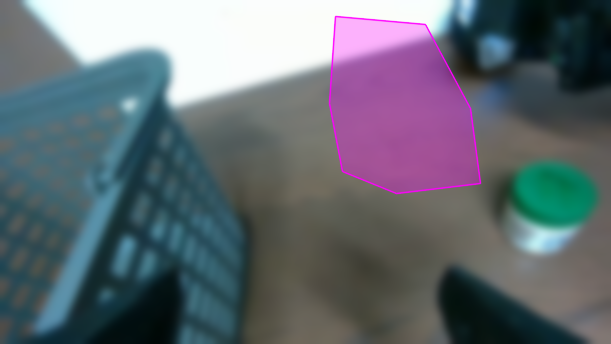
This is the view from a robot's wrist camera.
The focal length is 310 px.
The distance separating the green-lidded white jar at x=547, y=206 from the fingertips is 0.303 meters.
